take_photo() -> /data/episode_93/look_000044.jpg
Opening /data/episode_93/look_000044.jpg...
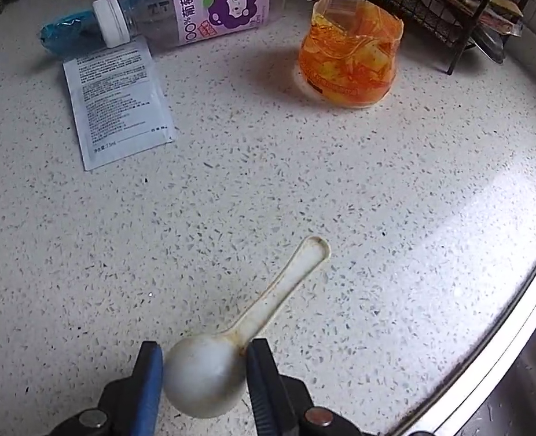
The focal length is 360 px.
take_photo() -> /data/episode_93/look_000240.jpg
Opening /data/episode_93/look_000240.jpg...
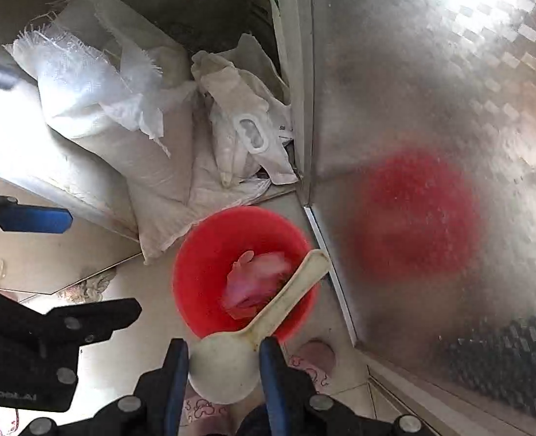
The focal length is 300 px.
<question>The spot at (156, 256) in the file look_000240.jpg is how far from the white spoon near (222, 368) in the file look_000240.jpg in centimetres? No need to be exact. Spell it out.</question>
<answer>fifty centimetres</answer>
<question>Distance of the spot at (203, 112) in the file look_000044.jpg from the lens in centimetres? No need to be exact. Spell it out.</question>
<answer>twenty-two centimetres</answer>
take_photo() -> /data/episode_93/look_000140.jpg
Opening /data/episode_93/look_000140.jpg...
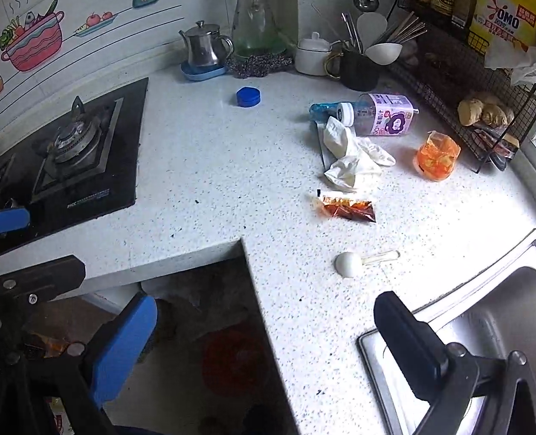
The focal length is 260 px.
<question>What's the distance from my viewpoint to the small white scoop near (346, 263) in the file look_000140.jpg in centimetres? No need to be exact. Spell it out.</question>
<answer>twenty-seven centimetres</answer>
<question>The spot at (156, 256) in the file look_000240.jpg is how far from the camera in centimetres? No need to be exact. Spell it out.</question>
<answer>fifty-seven centimetres</answer>
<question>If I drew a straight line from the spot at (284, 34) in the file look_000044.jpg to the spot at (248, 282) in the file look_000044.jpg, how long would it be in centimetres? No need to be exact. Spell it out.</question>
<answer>twenty-one centimetres</answer>
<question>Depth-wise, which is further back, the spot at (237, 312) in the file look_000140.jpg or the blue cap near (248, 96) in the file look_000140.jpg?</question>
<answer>the spot at (237, 312) in the file look_000140.jpg</answer>
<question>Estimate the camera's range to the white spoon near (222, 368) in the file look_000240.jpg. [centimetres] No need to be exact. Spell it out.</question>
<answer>eleven centimetres</answer>
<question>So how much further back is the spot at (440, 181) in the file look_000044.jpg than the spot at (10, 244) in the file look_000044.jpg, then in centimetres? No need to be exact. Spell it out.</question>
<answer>five centimetres</answer>
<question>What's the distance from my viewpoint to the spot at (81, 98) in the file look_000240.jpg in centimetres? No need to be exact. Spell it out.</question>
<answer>twenty-eight centimetres</answer>
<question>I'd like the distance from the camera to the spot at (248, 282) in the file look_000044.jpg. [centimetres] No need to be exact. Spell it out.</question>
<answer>eighteen centimetres</answer>
